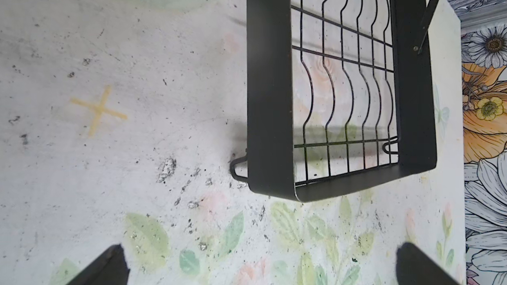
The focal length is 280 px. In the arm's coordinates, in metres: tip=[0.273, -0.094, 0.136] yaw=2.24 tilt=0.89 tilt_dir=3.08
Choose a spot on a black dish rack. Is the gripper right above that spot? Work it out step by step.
Black dish rack: at (342, 133)
Spot straight below the gripper: (144, 206)
Offset right in the picture: about 0.224 m
Offset up in the picture: about 0.053 m
Picture right, in the arm's axes = (cos(yaw), sin(yaw)) = (cos(2.24), sin(2.24)) = (-0.620, 0.784)
Picture up, in the arm's axes = (-sin(yaw), cos(yaw)) = (-0.784, -0.620)
Move = offset right * picture right + offset up * picture up = 0.224 * (-0.620, 0.784) + 0.053 * (-0.784, -0.620) = (-0.180, 0.143) m
Goal = tip + move = (0.273, -0.094) + (-0.180, 0.143) = (0.093, 0.049) m
Length of the move = sqrt((-0.180)^2 + 0.143^2) = 0.230 m
Lined up (within 0.02 m)? 0.230 >= 0.02, so no
